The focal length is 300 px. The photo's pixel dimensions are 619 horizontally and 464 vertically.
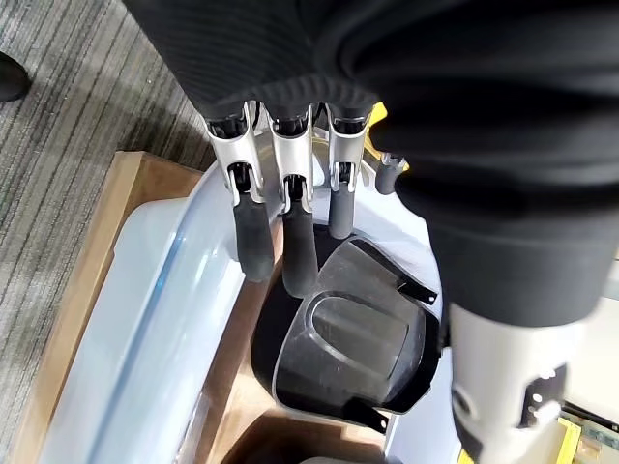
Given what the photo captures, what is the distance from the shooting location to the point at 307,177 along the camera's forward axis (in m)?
0.129

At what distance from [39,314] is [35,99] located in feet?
1.072

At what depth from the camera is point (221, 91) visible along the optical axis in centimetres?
7.7

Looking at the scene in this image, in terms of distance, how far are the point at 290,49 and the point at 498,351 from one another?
0.073 meters

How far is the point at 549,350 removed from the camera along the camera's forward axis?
57 mm

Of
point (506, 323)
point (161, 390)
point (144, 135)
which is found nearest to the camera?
point (506, 323)

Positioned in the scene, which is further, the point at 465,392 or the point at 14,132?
the point at 14,132

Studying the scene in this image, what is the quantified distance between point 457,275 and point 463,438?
4.5 cm

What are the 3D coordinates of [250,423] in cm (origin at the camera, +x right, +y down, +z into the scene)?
(-5.0, 13.1, 22.8)

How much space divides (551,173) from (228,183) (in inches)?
3.60

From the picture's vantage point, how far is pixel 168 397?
0.101 meters

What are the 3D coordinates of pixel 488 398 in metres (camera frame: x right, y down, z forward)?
(0.037, 0.032, 0.065)

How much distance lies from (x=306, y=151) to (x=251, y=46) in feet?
0.201

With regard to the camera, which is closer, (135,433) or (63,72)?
(135,433)

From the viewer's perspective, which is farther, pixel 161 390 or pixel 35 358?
pixel 35 358

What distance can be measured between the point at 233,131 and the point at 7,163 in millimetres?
534

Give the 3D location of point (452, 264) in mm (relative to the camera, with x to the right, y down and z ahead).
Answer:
(27, 3, 60)

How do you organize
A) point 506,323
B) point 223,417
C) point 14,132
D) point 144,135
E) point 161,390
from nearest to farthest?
point 506,323, point 161,390, point 223,417, point 14,132, point 144,135

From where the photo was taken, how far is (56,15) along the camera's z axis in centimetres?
43.2

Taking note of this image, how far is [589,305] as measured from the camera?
2.06 inches

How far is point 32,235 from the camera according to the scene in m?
0.458

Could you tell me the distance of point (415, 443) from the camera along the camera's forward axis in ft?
1.350

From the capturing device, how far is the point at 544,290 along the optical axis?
0.166ft
